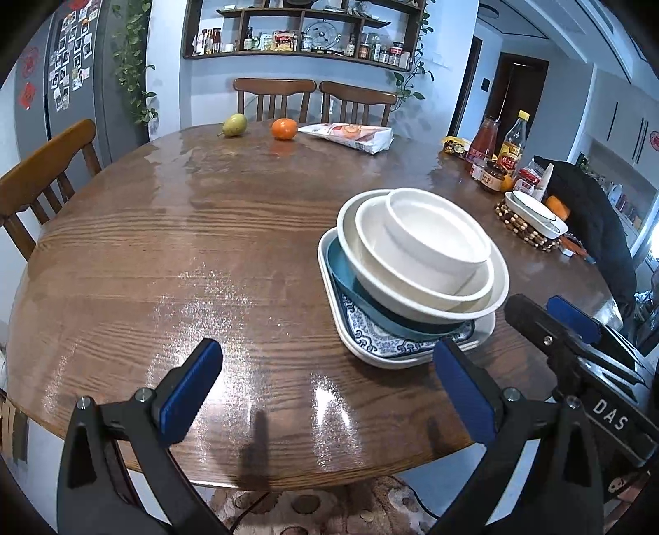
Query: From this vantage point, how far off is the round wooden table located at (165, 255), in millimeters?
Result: 213mm
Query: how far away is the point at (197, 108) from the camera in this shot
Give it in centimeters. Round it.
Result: 114cm
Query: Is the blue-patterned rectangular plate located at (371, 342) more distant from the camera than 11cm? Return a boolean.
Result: true
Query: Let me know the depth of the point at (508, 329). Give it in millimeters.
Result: 208mm
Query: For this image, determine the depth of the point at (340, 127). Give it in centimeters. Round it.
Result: 51cm
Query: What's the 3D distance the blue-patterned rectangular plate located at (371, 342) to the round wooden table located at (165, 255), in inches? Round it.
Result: 8in
